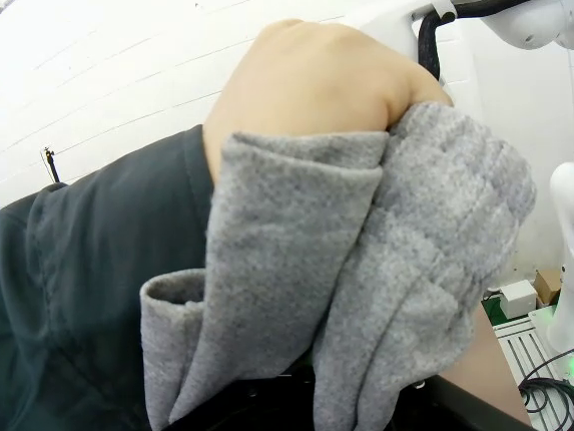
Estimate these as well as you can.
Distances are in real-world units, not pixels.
distance the point at (542, 250) and the point at (182, 54)
A rough figure will do. Reply in plain English.
=> The estimated distance from the point at (182, 54) to the point at (542, 250) is 2.1 m.
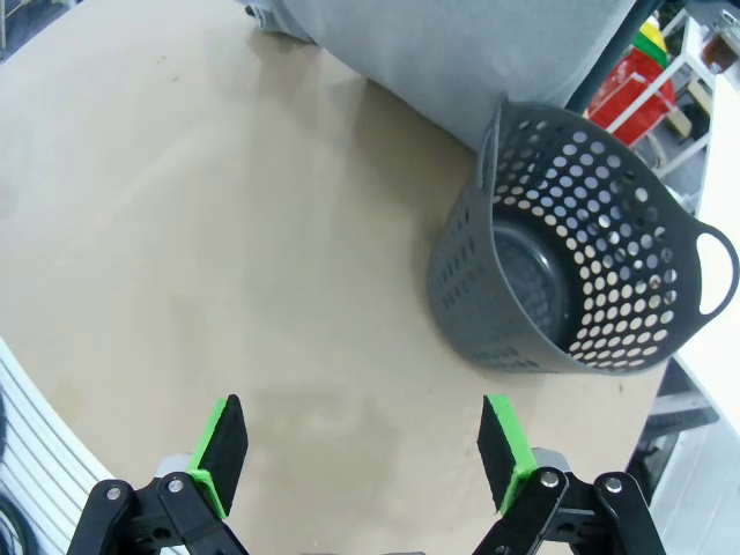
distance the point at (530, 295) and the point at (675, 146)
A rough figure will do. Reply in plain English.
=> The estimated distance from the point at (675, 146) to the point at (530, 295) is 2.5 m.
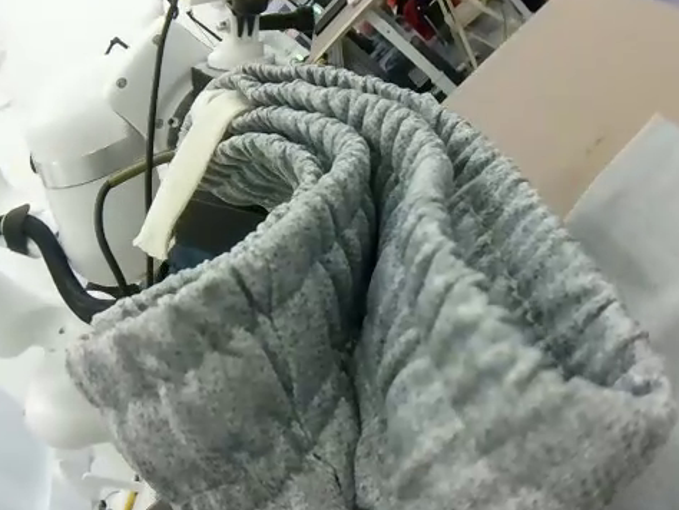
distance the point at (633, 15) and the point at (69, 40)
A rough figure will do. Reply in plain English.
=> The estimated distance from the point at (69, 40) to the point at (633, 15) is 4.2 m.
